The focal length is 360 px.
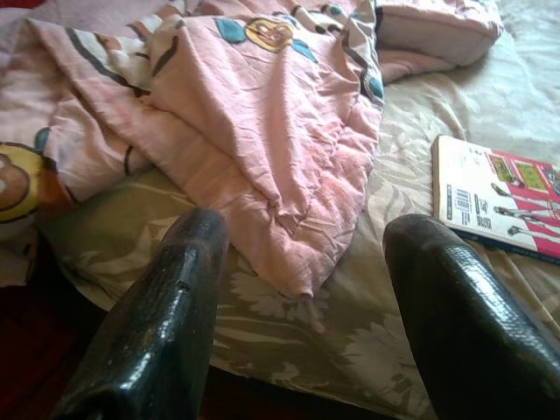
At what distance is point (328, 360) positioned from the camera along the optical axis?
0.37 m

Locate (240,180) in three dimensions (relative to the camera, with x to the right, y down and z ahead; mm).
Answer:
(-36, -26, 325)

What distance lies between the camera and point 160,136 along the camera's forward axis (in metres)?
0.35

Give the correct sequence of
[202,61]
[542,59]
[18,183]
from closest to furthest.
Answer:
[18,183] < [202,61] < [542,59]

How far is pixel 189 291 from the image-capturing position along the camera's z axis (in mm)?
63

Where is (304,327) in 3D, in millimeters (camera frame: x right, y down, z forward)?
(25, 118, 351)

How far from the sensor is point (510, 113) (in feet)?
1.66

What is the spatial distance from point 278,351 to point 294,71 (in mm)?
325

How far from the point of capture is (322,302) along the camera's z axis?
0.33 meters

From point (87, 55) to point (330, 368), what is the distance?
16.76 inches

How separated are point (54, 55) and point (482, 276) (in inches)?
16.95

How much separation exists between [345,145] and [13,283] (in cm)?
40.0

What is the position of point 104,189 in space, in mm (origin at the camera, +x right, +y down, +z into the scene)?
(-172, -19, 347)

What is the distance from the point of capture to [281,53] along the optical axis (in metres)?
0.43

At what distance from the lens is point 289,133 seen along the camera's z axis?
1.168 feet

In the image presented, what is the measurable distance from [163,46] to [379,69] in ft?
0.99

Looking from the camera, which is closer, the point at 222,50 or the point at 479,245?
the point at 479,245

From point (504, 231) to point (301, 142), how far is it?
0.22 meters

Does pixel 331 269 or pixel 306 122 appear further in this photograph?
pixel 306 122

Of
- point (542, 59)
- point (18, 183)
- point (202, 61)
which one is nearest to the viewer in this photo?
point (18, 183)

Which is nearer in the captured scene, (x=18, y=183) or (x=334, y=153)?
(x=18, y=183)

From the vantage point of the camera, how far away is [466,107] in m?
0.50

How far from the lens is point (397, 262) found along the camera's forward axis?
93 millimetres
